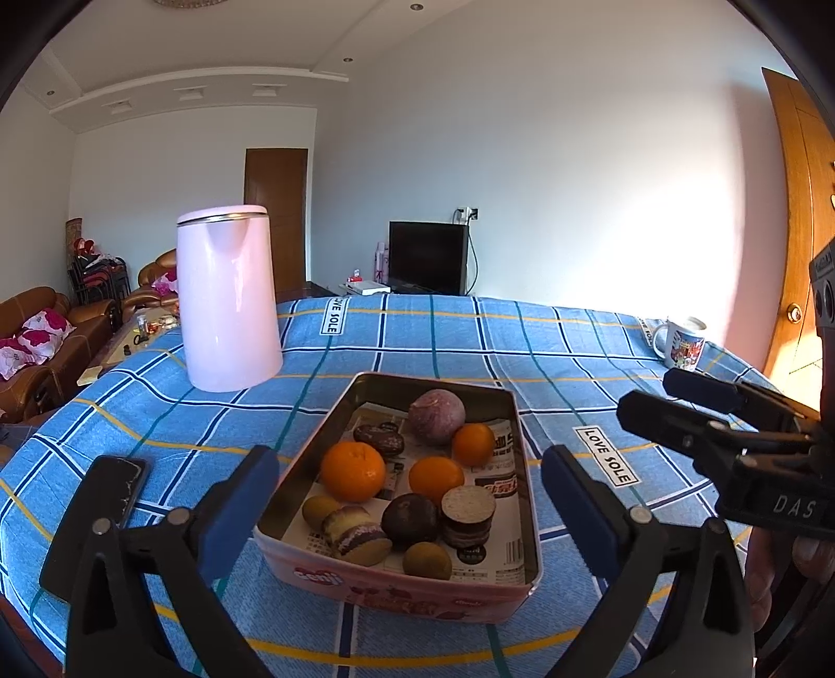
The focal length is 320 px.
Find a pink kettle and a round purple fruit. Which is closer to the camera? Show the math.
Pink kettle: at (226, 297), depth ≈ 30.8 cm
Round purple fruit: at (436, 415), depth ≈ 25.0 cm
Compare the depths: 25.0 < 30.8
Closer to the camera: round purple fruit
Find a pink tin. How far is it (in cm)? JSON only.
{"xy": [407, 589], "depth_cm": 11.8}
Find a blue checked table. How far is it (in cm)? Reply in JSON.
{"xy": [522, 343], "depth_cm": 48.5}
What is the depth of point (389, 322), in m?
0.493
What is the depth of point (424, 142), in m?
1.917
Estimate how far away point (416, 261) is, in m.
2.002
